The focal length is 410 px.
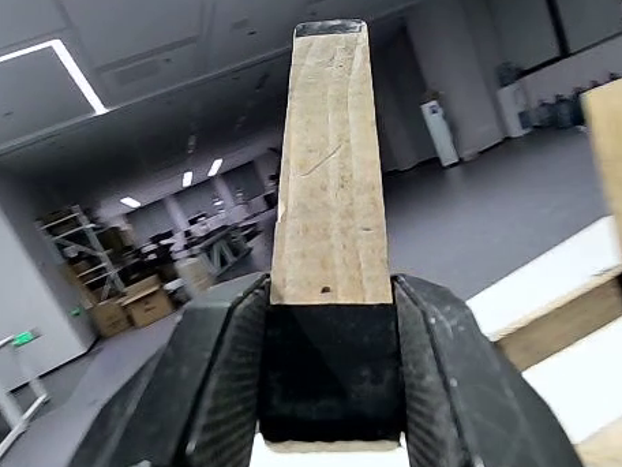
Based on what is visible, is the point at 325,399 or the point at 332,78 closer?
the point at 325,399

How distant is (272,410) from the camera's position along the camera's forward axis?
0.258 ft

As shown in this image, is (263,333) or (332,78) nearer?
(263,333)

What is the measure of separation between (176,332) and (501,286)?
1.877 feet

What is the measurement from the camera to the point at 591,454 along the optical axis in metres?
0.243

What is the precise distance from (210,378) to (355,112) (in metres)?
0.093

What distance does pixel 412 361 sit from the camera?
0.234 feet

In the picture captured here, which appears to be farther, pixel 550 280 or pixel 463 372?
pixel 550 280

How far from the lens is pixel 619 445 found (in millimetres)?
239

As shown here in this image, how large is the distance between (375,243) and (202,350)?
5.1 centimetres

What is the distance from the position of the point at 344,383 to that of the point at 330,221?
0.133ft

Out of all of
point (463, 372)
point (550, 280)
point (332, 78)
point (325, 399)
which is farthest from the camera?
point (550, 280)

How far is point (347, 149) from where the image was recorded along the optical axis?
0.387 feet

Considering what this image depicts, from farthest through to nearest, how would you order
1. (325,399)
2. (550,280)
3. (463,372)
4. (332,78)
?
(550,280), (332,78), (325,399), (463,372)

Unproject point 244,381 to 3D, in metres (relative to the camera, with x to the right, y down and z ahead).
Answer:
(-0.011, 0.025, 0.070)

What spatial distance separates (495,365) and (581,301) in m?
0.192

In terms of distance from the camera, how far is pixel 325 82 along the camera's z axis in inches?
5.28

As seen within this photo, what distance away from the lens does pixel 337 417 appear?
0.253ft

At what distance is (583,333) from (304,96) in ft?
0.632

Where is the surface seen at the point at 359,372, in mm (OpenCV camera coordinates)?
(10, 28, 80)

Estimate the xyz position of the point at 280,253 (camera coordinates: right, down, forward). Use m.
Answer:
(-0.007, 0.005, 0.101)

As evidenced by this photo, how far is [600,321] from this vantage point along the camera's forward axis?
209 mm

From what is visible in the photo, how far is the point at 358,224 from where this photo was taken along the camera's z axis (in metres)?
0.103
